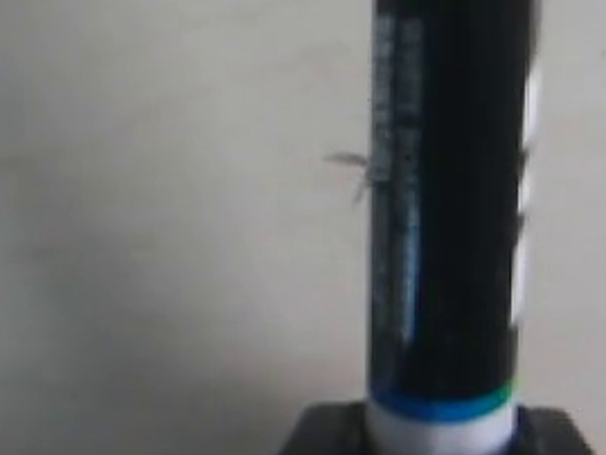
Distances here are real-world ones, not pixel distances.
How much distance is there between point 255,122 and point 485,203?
0.136 ft

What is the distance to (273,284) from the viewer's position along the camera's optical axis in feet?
0.422

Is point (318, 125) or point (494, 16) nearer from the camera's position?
point (494, 16)

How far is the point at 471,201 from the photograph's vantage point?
0.292 ft

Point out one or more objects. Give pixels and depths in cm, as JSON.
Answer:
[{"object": "marker", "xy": [451, 43], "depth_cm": 8.4}]

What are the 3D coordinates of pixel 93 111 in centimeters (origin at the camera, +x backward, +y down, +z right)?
(-12.3, -1.3, -2.2)

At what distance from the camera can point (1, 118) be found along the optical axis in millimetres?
123

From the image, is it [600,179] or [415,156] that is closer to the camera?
[415,156]

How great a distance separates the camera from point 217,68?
123mm

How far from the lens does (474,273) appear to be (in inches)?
3.60

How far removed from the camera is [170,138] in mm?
124

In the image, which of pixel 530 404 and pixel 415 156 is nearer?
pixel 415 156

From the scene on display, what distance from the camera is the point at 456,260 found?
91mm

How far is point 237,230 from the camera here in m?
0.127

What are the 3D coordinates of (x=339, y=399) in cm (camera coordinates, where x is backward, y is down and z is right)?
(-13.2, 2.0, 0.4)

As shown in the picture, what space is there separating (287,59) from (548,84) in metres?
0.030

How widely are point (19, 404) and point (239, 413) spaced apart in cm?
2.4
